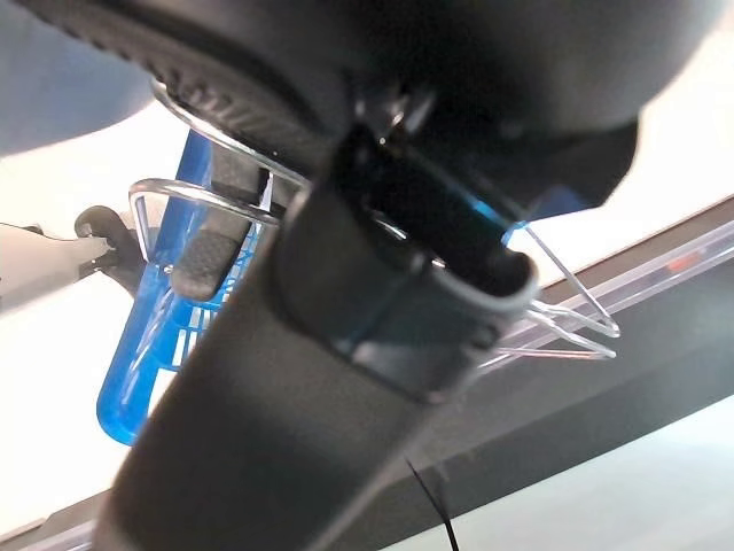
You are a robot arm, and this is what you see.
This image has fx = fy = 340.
What's the as-the-crow-flies distance from point (186,274) to point (90,515) in mm?
They're about 843 millimetres apart.
Is point (76,188) in excess of 200 millimetres from the lens? Yes or no?
Yes
Depth of point (536,242) from the viewer in mm?
It's about 592 millimetres away.
Work out how far point (67,206) is from the camera's viewpoint. Give it in mm.
I'd say 518 millimetres.
closer one? point (668,111) / point (90,515)
Should be point (668,111).
i need the depth for point (82,194)
Give it in mm.
514 millimetres.
